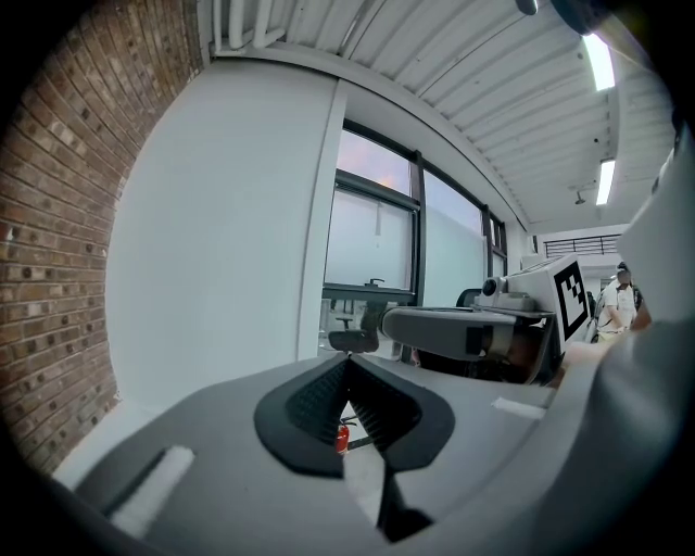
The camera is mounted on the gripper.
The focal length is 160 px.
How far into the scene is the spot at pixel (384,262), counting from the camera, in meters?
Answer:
1.289 m.
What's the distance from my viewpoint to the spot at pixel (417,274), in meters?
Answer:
That's 1.339 m.
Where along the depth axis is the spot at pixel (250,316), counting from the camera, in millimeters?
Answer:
It's roughly 640 mm from the lens.
